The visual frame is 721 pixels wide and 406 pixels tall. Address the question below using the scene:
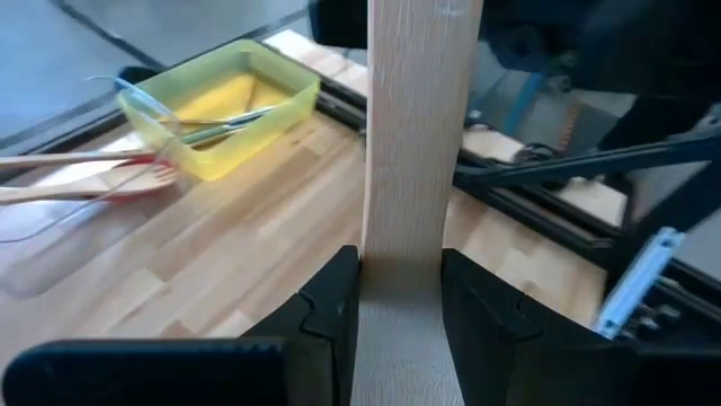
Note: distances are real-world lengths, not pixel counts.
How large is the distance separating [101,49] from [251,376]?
9.088ft

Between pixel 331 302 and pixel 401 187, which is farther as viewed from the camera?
pixel 401 187

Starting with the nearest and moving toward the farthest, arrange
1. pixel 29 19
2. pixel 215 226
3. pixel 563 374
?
pixel 563 374 → pixel 215 226 → pixel 29 19

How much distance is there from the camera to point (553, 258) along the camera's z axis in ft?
1.72

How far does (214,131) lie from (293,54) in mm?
294

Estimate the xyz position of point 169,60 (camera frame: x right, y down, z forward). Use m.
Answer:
(-1.147, -0.864, 2.143)

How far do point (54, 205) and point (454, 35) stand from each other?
577mm

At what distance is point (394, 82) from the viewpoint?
0.08 metres

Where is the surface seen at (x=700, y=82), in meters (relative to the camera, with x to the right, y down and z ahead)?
(0.108, -0.040, 0.116)

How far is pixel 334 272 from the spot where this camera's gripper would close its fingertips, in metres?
0.03

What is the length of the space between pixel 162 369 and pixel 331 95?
2.237ft

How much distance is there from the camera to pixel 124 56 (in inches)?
83.30

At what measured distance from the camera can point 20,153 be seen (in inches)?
19.16

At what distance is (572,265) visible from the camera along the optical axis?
1.704 ft

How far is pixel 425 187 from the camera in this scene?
0.09 m

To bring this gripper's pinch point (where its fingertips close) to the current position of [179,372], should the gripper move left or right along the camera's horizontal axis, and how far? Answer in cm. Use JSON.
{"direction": "left", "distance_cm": 2.8}

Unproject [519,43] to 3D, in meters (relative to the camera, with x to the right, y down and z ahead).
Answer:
(0.071, -0.074, 0.164)

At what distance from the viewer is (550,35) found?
0.15m

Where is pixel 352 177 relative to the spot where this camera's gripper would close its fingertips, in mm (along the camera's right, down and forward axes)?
(-28, -64, 463)

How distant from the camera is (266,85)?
2.261ft

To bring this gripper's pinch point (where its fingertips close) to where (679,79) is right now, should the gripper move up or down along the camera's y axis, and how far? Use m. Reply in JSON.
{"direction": "up", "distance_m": 0.061}

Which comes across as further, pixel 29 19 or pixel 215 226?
pixel 29 19

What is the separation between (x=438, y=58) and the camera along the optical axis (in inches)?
3.24

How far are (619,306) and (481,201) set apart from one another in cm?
22.5

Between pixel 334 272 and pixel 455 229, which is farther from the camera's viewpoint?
pixel 455 229

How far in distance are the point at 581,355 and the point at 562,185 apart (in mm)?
648

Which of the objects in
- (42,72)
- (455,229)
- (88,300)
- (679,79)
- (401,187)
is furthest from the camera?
(42,72)
